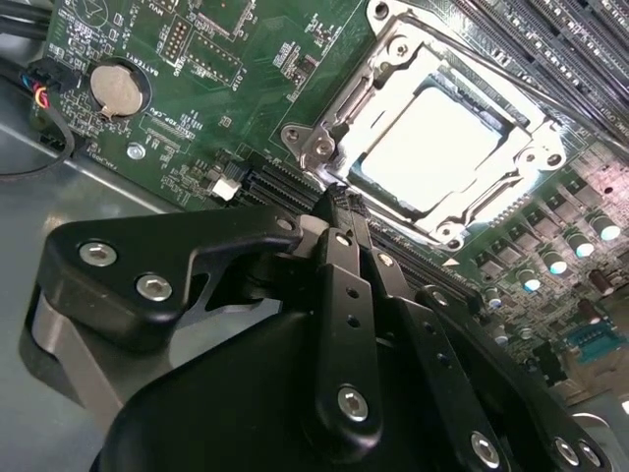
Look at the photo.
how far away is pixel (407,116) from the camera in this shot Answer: 0.146 meters.
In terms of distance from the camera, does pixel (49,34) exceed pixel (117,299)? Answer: Yes.
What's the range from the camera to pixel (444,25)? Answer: 0.133 meters.
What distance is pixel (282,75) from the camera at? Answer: 0.148 meters.
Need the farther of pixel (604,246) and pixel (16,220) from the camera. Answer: Pixel (604,246).
